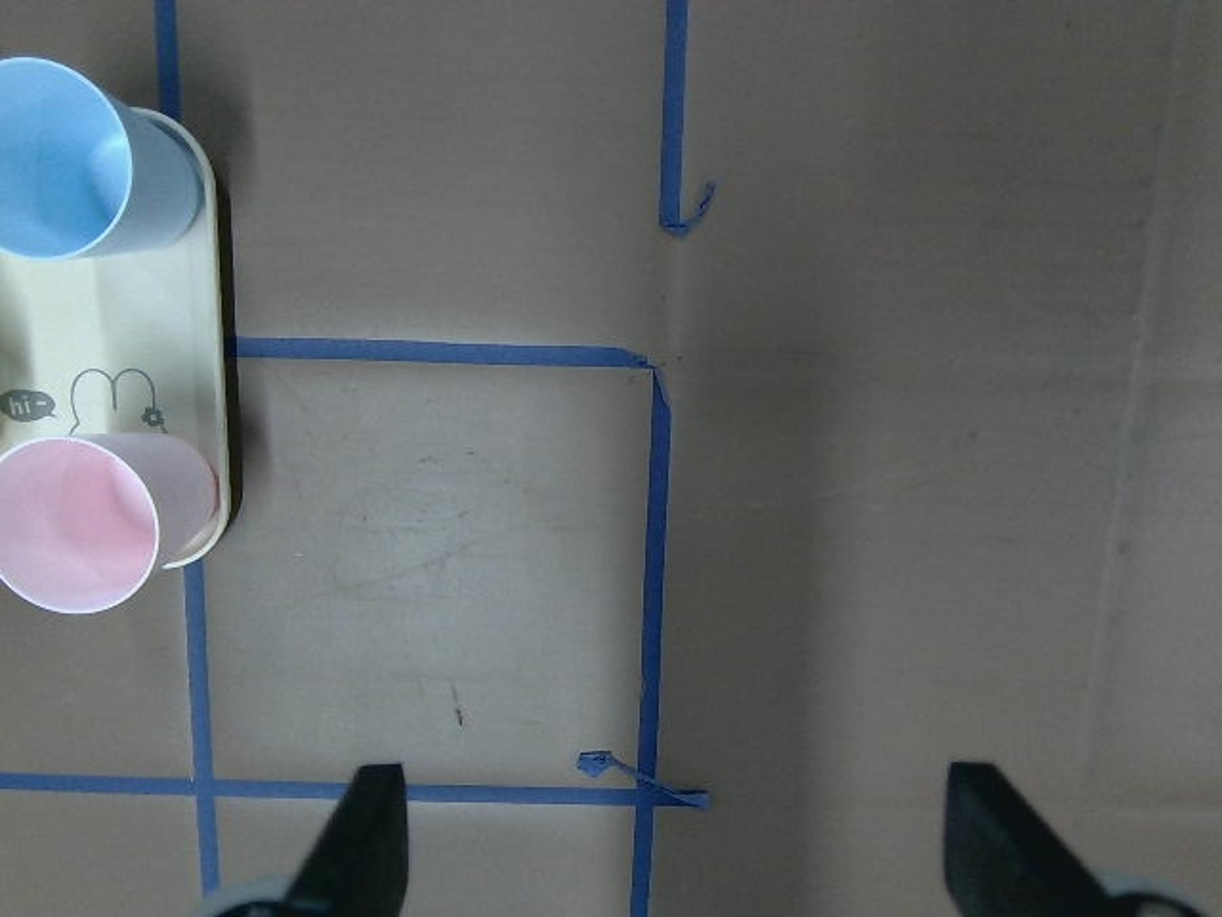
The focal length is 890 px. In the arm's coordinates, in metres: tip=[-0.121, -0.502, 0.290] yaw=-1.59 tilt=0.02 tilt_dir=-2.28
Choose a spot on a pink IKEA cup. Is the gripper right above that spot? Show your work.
Pink IKEA cup: at (107, 507)
Where the gripper would land: (634, 500)
Gap right in the picture ~ -0.264 m
Gap up in the picture ~ 0.004 m
Picture right, in the arm's axes = (cos(yaw), sin(yaw)) = (cos(-1.59), sin(-1.59)) = (-0.019, -1.000)
Picture up, in the arm's axes = (-sin(yaw), cos(yaw)) = (1.000, -0.019)
Move = gap right * picture right + gap up * picture up = -0.264 * (-0.019, -1.000) + 0.004 * (1.000, -0.019) = (0.009, 0.264) m
Goal = tip + move = (-0.121, -0.502) + (0.009, 0.264) = (-0.112, -0.238) m
Distance to move = sqrt(0.009**2 + 0.264**2) = 0.264 m
Lined up (within 0.02 m)? 0.264 >= 0.02, so no
